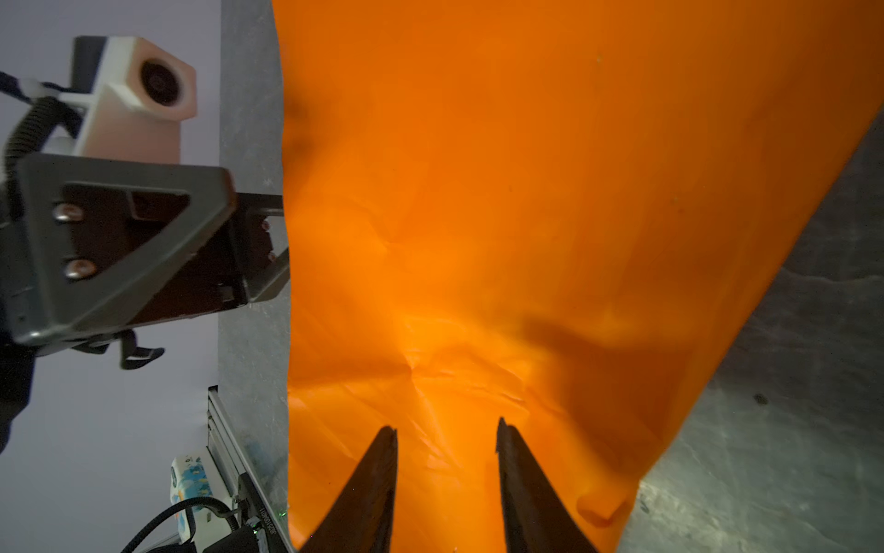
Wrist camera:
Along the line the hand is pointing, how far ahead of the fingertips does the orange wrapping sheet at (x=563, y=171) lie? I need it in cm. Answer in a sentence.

The fingertips would draw even with the orange wrapping sheet at (x=563, y=171) after a forward move of 4.9 cm.

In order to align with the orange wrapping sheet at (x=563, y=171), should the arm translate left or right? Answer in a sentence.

To line up with the orange wrapping sheet at (x=563, y=171), the gripper must shift right.

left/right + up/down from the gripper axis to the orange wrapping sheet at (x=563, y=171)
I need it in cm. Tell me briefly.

Move the gripper 4.3 cm right and 6.6 cm up.

